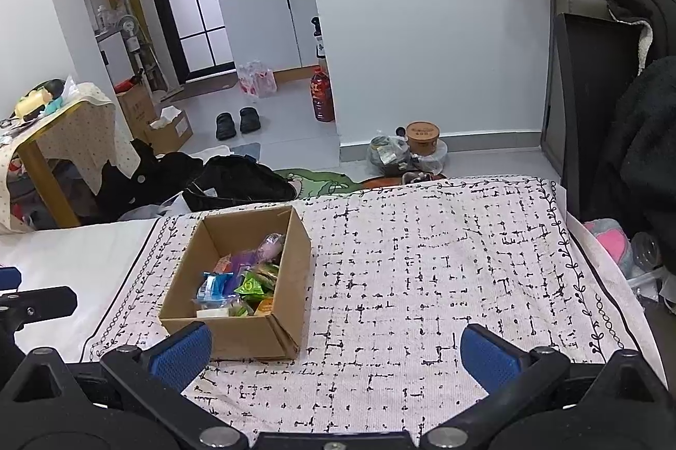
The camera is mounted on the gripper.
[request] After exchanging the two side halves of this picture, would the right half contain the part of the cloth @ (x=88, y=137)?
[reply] yes
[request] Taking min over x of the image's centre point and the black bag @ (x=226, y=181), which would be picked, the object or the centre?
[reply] the object
